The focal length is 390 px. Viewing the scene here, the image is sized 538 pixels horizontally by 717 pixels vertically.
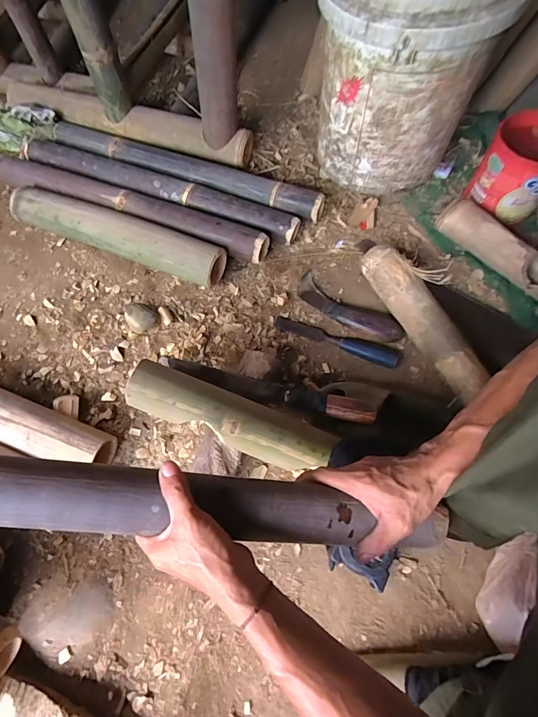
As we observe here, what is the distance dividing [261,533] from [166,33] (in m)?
1.145

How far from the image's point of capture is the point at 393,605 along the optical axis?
1.954 ft

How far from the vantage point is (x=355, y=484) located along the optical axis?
1.383 ft

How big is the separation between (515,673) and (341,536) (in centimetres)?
18.2

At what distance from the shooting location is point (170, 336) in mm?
740

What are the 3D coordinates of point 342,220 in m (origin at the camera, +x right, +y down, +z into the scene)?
(0.147, -0.291, 0.852)

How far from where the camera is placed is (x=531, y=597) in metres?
0.516

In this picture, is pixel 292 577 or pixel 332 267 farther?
pixel 332 267

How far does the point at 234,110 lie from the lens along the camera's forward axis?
0.772m

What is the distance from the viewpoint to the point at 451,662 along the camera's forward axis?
55.8 centimetres

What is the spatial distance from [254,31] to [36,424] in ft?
3.545

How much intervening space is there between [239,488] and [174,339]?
0.410 metres

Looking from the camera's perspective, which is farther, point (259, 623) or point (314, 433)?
point (314, 433)

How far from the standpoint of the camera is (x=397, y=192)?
0.869 metres

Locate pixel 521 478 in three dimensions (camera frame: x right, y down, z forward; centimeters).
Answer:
(19.5, 9.6, 33.6)

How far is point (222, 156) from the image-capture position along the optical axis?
84.7 cm

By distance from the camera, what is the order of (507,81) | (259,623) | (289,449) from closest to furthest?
(259,623)
(289,449)
(507,81)

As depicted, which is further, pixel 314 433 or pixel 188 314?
pixel 188 314

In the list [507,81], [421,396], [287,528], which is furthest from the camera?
[507,81]

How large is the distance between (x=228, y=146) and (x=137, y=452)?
65.4 centimetres

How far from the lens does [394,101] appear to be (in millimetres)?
677

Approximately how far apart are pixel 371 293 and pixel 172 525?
595mm

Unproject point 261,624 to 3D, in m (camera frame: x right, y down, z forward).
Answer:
(-0.009, 0.211, 0.311)
